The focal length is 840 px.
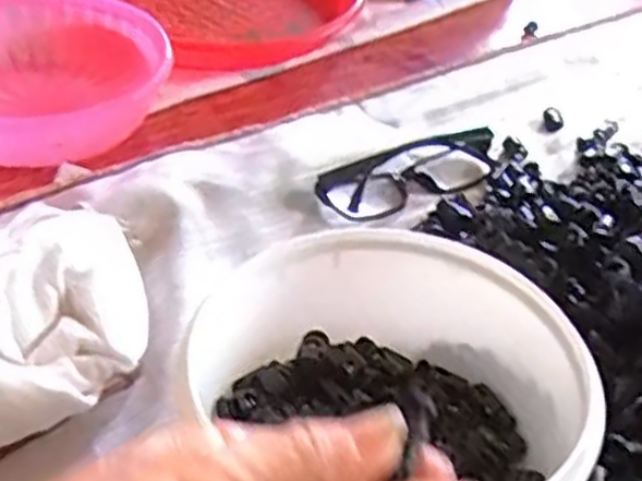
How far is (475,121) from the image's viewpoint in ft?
2.017

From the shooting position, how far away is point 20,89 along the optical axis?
64.5 centimetres

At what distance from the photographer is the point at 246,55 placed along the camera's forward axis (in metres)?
0.680

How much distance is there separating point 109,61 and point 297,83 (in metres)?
0.146

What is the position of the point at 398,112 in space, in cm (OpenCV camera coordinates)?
(5.8, -9.6, 62.7)

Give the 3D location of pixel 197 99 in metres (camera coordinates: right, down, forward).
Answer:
(-0.093, -0.106, 0.631)

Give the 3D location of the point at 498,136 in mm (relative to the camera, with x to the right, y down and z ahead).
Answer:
(128, -75, 601)

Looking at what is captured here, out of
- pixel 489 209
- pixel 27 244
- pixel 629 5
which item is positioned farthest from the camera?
pixel 629 5

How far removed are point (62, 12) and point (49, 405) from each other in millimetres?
400

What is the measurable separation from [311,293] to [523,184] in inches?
8.10

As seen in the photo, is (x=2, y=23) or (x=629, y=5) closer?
(x=2, y=23)

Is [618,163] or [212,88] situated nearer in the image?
[618,163]

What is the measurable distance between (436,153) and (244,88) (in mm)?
170

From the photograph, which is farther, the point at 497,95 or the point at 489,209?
the point at 497,95

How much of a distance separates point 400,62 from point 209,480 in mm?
571

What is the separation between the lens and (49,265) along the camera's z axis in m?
0.390

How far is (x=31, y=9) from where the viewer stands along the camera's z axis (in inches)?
25.92

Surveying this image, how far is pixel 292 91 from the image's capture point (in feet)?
2.193

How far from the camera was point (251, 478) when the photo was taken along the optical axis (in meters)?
0.213

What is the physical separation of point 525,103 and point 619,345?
0.304 meters

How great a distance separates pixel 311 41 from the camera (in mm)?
691

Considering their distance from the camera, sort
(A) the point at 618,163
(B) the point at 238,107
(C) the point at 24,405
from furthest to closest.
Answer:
(B) the point at 238,107
(A) the point at 618,163
(C) the point at 24,405

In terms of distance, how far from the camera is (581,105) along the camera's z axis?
2.127 feet
